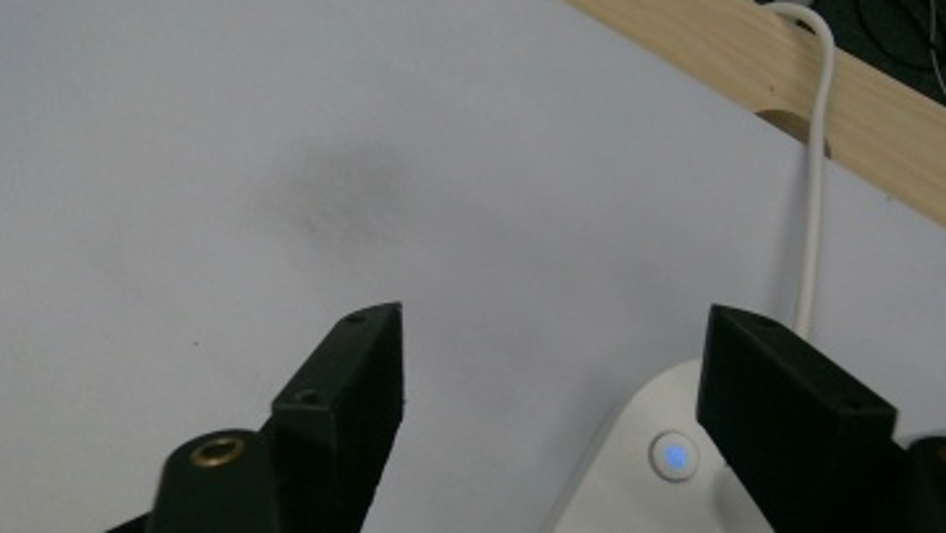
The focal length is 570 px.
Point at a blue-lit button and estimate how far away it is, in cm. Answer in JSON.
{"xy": [675, 458], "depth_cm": 18.4}
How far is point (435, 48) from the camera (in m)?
0.285
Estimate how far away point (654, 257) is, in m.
0.246
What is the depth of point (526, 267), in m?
0.242
